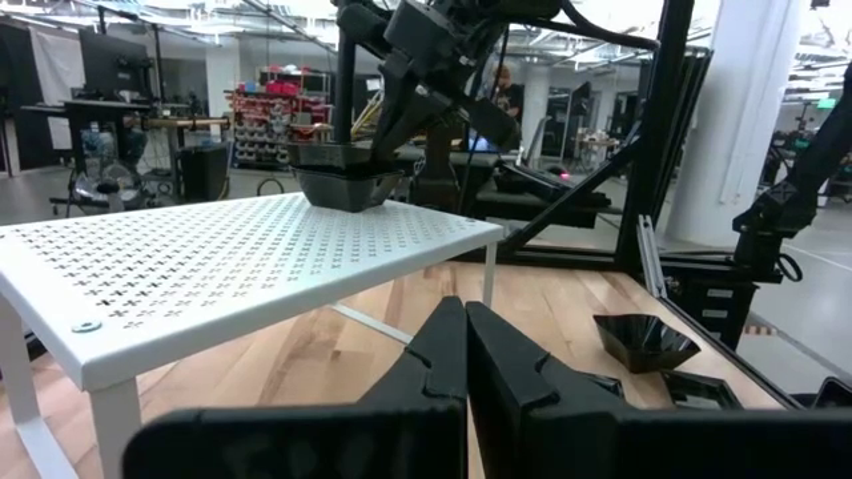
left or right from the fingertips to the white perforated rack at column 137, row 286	Left
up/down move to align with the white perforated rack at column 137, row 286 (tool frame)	Down: 4.0 cm
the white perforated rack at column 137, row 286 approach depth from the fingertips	10.1 cm
